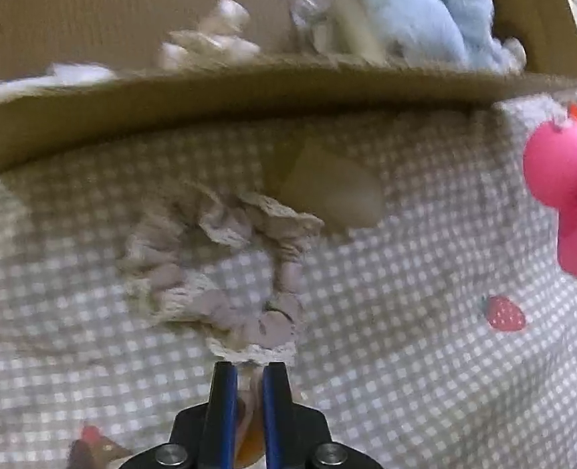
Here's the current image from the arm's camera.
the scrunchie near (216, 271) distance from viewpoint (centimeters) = 15.0
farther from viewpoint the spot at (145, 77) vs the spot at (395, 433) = spot at (395, 433)
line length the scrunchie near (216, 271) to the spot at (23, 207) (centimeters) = 7.9
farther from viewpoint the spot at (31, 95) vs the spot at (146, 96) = spot at (146, 96)
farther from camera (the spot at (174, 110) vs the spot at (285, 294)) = spot at (285, 294)
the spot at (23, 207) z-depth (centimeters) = 13.1
